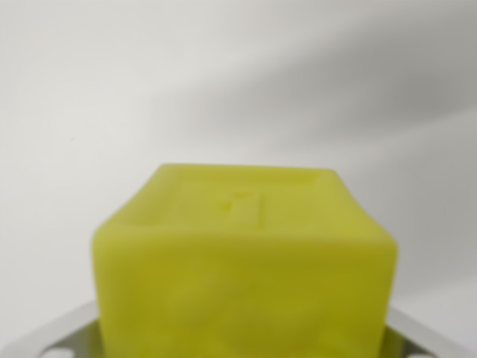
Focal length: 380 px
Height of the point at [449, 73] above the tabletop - 0.000 m
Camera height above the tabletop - 0.299 m
